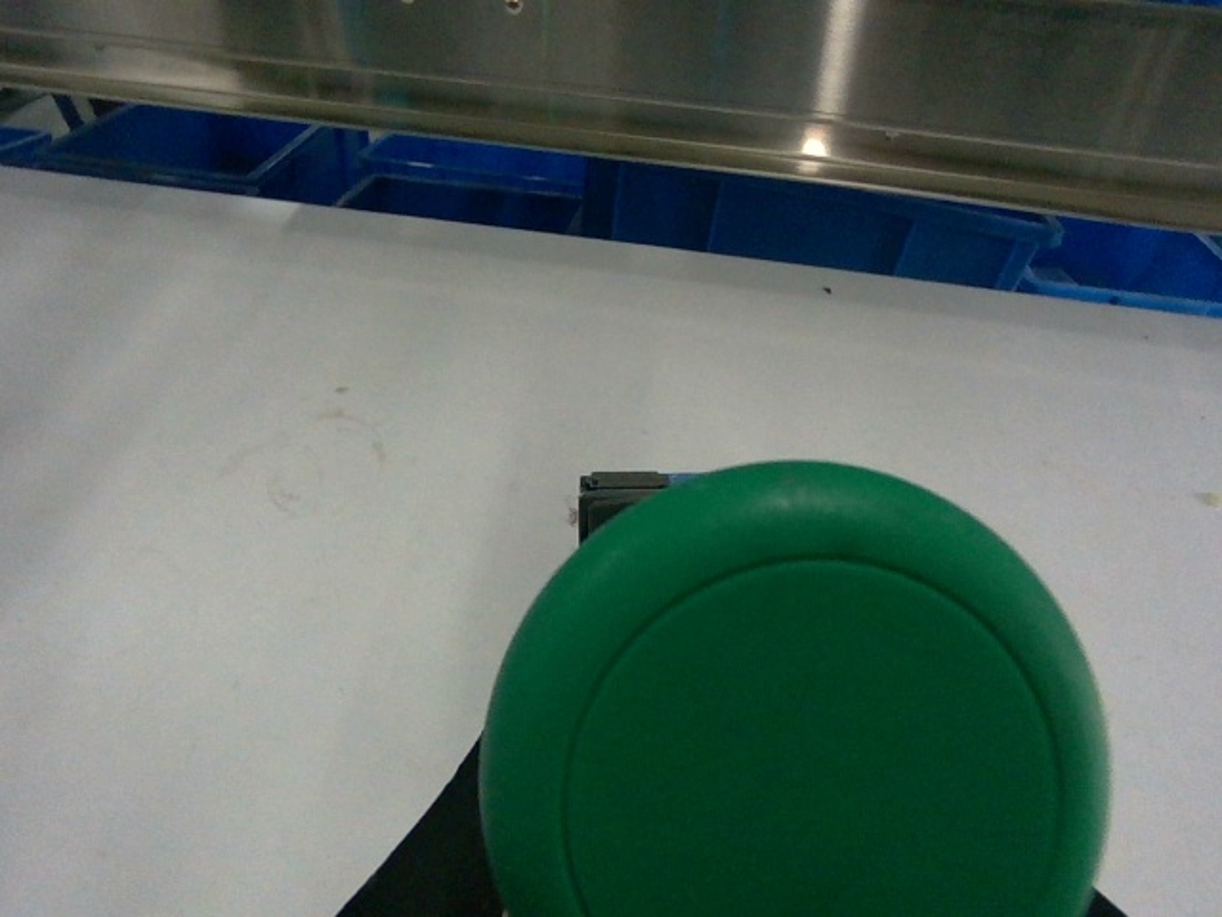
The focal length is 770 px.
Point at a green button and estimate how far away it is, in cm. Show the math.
Pixel: (793, 700)
Edges: (493, 688), (1096, 688)
Size in pixels = 1096 - 493 = 603 px
Physical size ≈ 5.6 cm
Distance from the camera = focal length · physical size / size in pixels = 770 · 5.6 / 603 = 7.2 cm
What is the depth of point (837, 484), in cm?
6.8
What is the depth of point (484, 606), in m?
0.34
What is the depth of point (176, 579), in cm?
34.0
